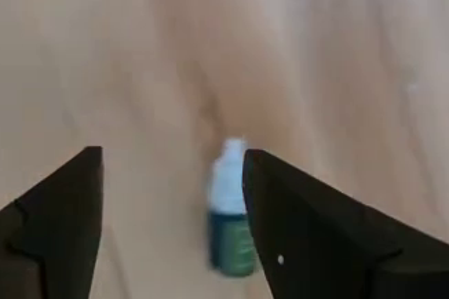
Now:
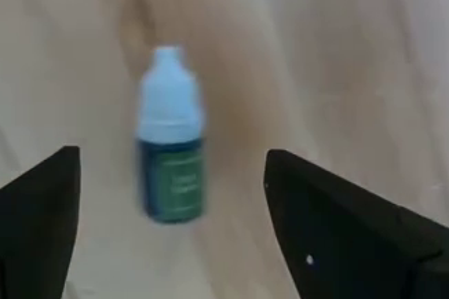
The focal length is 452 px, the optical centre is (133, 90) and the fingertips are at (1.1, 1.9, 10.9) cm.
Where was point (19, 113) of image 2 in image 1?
[117, 186]
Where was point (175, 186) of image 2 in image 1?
[239, 247]
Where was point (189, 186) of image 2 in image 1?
[248, 248]
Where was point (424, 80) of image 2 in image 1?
[430, 174]
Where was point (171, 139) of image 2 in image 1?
[236, 211]
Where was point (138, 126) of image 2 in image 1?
[209, 199]
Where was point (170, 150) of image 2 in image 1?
[234, 219]
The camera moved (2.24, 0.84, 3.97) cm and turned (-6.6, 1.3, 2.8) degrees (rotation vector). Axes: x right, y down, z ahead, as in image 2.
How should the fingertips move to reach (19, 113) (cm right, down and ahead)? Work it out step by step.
In image 1: (117, 186)
Lens distortion: small
Corrected for the turn = (117, 186) rotated by (6.6, -1.3, -2.8) degrees = (110, 134)
Disparity in x = 110 − 19 = 91 px
Pixels from centre = 110 − 133 = -23 px
Depth = (focal length × move right − pixels from centre × move ahead) ÷ disparity = (452 × 2.24 − (-23) × 3.97) ÷ 91 = (1012.48 − (-91.31)) ÷ 91 = 1103.79 ÷ 91 = 12.1 cm
Right of the camera = (x − centre x) × depth ÷ focal length = (19 − 133) × 12.1 ÷ 452 = -3.1 cm
Down from the camera = (y − centre y) × depth ÷ focal length = (113 − 90) × 12.1 ÷ 452 = 0.6 cm
From the fingertips = (right, down, depth) − fingertips = (-3.1, 0.6, 12.1) − (1.1, 1.9, 10.9) = (-4.2, -1.3, 1.2) cm
Between the fingers? no
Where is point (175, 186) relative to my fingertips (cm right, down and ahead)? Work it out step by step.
In image 1: (239, 247)
Lens distortion: small
Corrected for the turn = (239, 247) rotated by (6.6, -1.3, -2.8) degrees = (231, 185)
Disparity in x = 231 − 175 = 56 px
Pixels from centre = 231 − 133 = 98 px
Depth = (focal length × move right − pixels from centre × move ahead) ÷ disparity = (452 × 2.24 − 98 × 3.97) ÷ 56 = (1012.48 − 389.06) ÷ 56 = 623.42 ÷ 56 = 11.1 cm
Right of the camera = (x − centre x) × depth ÷ focal length = (175 − 133) × 11.1 ÷ 452 = 1.0 cm
Down from the camera = (y − centre y) × depth ÷ focal length = (186 − 90) × 11.1 ÷ 452 = 2.4 cm
From the fingertips = (right, down, depth) − fingertips = (1.0, 2.4, 11.1) − (1.1, 1.9, 10.9) = (-0.1, 0.5, 0.2) cm
Between the fingers? yes
